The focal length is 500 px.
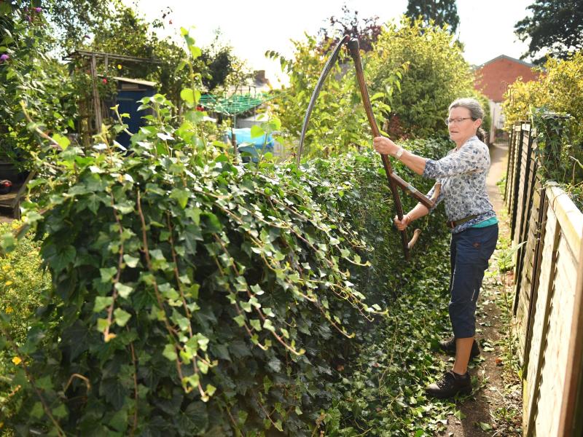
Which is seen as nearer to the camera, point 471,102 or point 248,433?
point 248,433

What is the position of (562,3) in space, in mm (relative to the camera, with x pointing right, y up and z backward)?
(19164, 15200, -35245)

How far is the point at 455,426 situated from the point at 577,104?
12.3 metres

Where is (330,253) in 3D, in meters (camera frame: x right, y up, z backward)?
(0.23, -0.21, -2.99)

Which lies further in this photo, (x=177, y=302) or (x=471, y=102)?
(x=471, y=102)

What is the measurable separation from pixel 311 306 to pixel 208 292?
2.76 feet

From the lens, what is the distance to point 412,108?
9.31 m

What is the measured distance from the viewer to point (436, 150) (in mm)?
8043

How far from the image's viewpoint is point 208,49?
2635cm

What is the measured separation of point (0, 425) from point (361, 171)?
316cm

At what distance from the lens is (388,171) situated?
3999 mm

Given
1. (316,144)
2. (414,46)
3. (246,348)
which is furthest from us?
(414,46)

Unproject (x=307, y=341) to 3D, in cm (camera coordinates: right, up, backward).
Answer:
(9, -64, -260)

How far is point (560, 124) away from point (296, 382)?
297cm

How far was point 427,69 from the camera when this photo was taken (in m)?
9.56

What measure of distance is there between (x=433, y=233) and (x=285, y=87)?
2.91 meters

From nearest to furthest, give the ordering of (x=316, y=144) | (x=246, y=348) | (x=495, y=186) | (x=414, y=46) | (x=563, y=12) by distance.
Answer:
(x=246, y=348), (x=316, y=144), (x=414, y=46), (x=495, y=186), (x=563, y=12)

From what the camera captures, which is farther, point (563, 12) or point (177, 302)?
point (563, 12)

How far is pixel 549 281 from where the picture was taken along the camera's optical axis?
8.07 ft

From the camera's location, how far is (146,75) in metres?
15.9

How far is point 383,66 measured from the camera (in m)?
9.62

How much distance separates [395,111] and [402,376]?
655cm

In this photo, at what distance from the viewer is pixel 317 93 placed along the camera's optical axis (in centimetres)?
348
